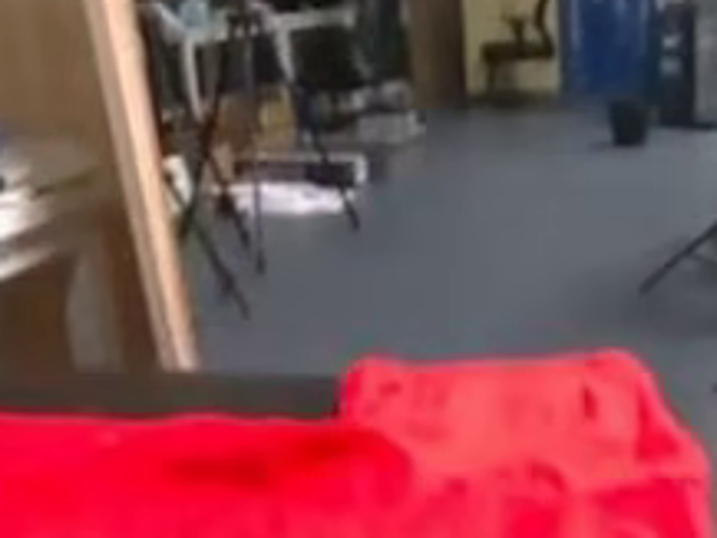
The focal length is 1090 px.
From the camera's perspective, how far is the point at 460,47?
701.5 centimetres

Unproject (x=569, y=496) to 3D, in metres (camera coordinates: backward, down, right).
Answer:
(-0.376, 0.081, 0.076)

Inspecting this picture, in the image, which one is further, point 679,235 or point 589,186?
point 589,186

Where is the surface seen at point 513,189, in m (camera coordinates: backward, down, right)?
(-4.745, -0.341, 0.688)

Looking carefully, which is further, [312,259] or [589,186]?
[589,186]

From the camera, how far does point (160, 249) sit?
1.09 m

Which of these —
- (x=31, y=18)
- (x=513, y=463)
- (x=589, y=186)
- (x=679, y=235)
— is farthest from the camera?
(x=589, y=186)

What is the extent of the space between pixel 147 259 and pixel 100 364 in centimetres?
24.7

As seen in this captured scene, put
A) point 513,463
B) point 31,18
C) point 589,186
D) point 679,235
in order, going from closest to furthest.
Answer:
point 513,463 < point 31,18 < point 679,235 < point 589,186

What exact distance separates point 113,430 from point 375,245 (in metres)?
3.56

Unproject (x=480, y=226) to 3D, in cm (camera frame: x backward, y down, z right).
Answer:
(-421.3, -16.2, 48.3)

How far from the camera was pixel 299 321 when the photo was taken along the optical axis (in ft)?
10.81

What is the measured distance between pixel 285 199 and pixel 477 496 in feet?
14.53

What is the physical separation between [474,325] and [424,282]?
18.86 inches

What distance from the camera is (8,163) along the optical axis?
3.797ft

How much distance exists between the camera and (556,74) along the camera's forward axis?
6983 mm

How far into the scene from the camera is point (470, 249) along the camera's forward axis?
3.90 m

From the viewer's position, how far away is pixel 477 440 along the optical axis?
0.44 metres

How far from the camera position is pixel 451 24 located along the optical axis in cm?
698.1

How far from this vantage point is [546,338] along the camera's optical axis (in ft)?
9.56

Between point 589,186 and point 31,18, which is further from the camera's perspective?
point 589,186

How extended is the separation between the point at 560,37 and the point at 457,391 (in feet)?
22.03

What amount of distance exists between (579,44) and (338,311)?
164.28 inches
